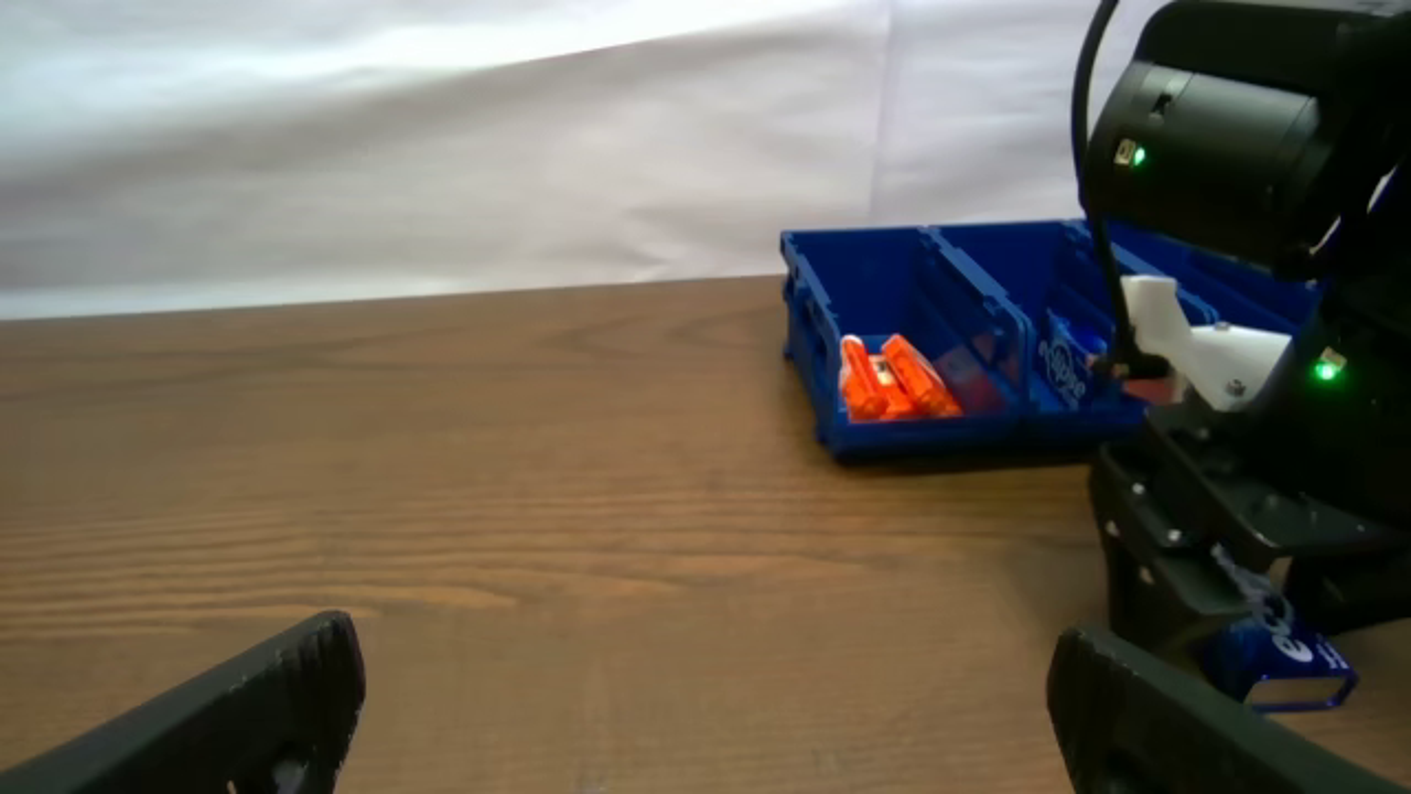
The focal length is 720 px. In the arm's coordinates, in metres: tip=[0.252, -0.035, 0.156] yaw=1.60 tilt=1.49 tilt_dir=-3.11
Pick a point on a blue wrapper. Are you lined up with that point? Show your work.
Blue wrapper: pixel (1271, 662)
Going straight down, the gripper lands: below the picture
Gap right in the picture ≈ 0.200 m
Gap up in the picture ≈ 0.118 m
Picture right, in the arm's axes = (cos(yaw), sin(yaw)) = (cos(1.60), sin(1.60)) = (-0.029, 1.000)
Picture up, in the arm's axes = (-sin(yaw), cos(yaw)) = (-1.000, -0.029)
Move = gap right × picture right + gap up × picture up = 0.200 × (-0.029, 1.000) + 0.118 × (-1.000, -0.029) = (-0.124, 0.197) m
Target = tip + move = (0.252, -0.035) + (-0.124, 0.197) = (0.128, 0.162) m
Distance to move = √((-0.124)² + 0.197²) = 0.233 m
Lined up (within 0.02 m)? 0.233 ≥ 0.02, so no
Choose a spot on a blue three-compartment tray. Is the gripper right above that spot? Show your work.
Blue three-compartment tray: pixel (986, 290)
Going straight down, the gripper lands: below the picture
Gap right in the picture ≈ 0.140 m
Gap up in the picture ≈ 0.309 m
Picture right, in the arm's axes = (cos(yaw), sin(yaw)) = (cos(1.60), sin(1.60)) = (-0.029, 1.000)
Picture up, in the arm's axes = (-sin(yaw), cos(yaw)) = (-1.000, -0.029)
Move = gap right × picture right + gap up × picture up = 0.140 × (-0.029, 1.000) + 0.309 × (-1.000, -0.029) = (-0.313, 0.131) m
Target = tip + move = (0.252, -0.035) + (-0.313, 0.131) = (-0.061, 0.096) m
Distance to move = √((-0.313)² + 0.131²) = 0.339 m
Lined up (within 0.02 m)? 0.339 ≥ 0.02, so no
